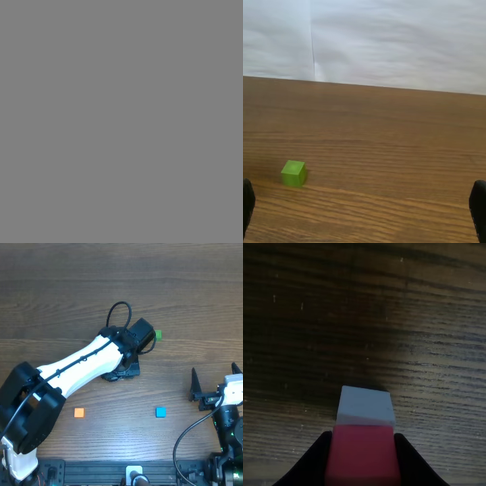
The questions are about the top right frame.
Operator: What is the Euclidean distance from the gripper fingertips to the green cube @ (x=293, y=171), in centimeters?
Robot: 23.0
